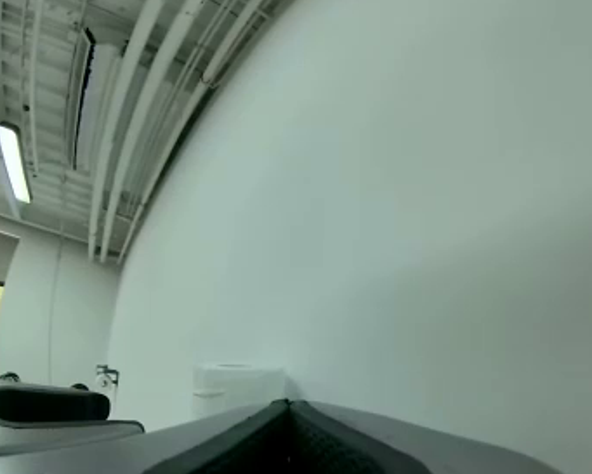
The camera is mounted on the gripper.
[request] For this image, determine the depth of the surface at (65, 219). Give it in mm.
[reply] It's 3209 millimetres away.
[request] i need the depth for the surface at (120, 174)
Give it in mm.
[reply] I'd estimate 1991 millimetres.
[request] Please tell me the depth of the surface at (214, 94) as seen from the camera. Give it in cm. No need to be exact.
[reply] 157 centimetres.
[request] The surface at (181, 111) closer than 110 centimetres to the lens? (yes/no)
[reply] no
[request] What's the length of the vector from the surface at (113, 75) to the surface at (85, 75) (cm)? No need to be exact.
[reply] Estimated: 22 centimetres.
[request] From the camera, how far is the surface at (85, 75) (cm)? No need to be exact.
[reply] It's 133 centimetres away.
